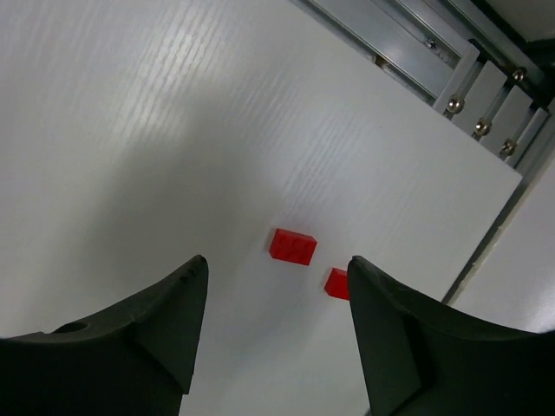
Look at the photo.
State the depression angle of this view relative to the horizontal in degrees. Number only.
69
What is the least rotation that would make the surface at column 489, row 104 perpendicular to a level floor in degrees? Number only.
86
